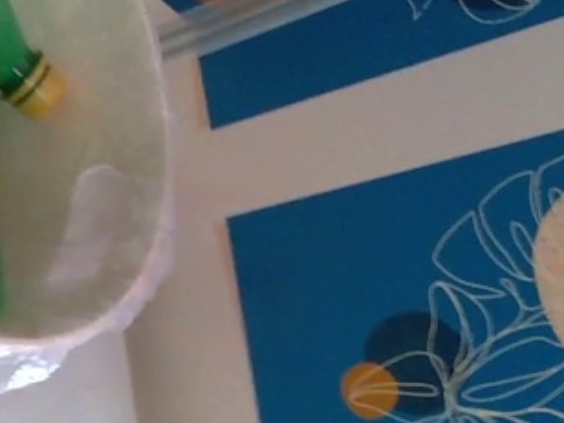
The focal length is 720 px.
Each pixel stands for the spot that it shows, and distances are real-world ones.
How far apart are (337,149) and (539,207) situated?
0.219 metres

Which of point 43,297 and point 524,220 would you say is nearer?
point 43,297

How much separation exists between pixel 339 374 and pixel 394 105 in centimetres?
30.1

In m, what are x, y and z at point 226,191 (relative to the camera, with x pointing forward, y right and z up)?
(0.880, -0.069, 0.023)

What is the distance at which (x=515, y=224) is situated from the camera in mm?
773

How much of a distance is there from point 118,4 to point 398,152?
1.634ft

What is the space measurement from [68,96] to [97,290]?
0.132 meters

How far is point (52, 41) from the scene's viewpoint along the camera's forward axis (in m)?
0.379

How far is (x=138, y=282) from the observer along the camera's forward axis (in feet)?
0.971

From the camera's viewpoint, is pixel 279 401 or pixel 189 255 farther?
pixel 189 255

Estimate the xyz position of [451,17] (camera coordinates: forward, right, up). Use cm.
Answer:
(82.4, 17.5, 20.3)

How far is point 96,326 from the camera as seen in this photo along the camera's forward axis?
0.258m

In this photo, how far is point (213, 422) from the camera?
838 mm

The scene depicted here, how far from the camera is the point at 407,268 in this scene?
80.0 cm

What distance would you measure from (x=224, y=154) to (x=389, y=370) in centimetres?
32.0

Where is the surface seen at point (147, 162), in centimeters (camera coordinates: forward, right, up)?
(35.5, -6.7, 2.4)

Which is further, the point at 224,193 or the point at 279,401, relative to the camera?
the point at 224,193

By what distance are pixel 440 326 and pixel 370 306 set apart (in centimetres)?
7.5

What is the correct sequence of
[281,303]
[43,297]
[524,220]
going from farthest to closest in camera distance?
[281,303], [524,220], [43,297]

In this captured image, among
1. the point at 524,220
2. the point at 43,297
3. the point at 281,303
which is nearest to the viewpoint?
the point at 43,297

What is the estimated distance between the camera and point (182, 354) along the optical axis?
0.862 meters

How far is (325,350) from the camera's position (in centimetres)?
81.2

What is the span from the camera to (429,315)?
2.572 ft
